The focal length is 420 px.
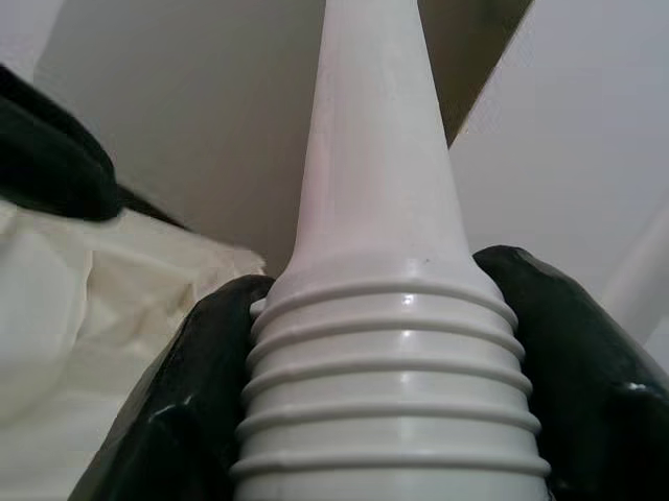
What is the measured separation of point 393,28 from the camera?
96mm

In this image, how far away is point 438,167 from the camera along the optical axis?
0.254 ft

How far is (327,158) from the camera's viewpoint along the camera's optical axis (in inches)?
3.10

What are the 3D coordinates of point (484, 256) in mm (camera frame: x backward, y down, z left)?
(-82, 2, -29)

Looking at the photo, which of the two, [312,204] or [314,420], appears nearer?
[314,420]

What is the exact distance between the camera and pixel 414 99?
8.5 cm

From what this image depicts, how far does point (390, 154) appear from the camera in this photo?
0.247 feet

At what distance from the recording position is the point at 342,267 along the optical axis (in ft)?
0.207

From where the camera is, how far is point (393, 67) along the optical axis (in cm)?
8.8

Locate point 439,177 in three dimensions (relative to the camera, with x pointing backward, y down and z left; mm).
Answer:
(-76, -12, -19)

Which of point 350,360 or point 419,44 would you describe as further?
point 419,44

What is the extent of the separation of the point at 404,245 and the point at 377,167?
0.017m

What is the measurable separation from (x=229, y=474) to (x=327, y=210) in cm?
4.3

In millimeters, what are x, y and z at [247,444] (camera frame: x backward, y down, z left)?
(-60, 29, 12)

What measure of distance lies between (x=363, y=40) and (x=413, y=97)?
0.020m

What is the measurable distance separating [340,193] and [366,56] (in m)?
0.036

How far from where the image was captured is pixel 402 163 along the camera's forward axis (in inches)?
2.93

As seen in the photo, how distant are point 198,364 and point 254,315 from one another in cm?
1.4

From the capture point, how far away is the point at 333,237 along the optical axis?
69 millimetres

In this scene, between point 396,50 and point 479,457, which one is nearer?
point 479,457

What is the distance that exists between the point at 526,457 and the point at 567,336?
1.8 centimetres
